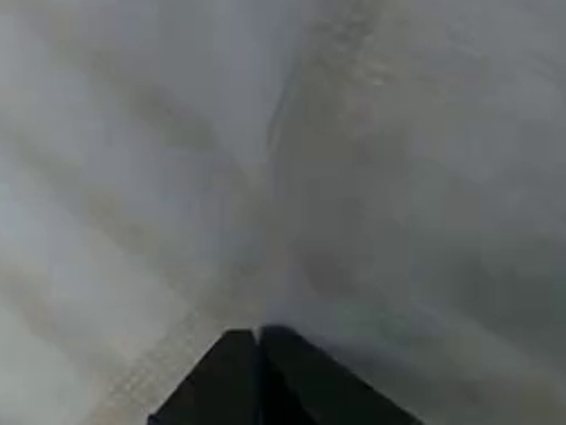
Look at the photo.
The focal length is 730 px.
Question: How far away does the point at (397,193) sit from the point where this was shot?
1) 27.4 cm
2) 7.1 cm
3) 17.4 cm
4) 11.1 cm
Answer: 4

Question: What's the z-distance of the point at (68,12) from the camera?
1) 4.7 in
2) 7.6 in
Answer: 1

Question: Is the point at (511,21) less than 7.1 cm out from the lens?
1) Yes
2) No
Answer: 2

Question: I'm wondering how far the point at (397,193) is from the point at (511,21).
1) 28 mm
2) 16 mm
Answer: 1

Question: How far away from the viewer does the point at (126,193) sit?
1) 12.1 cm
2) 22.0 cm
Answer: 1

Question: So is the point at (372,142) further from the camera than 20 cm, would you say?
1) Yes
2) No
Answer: 2

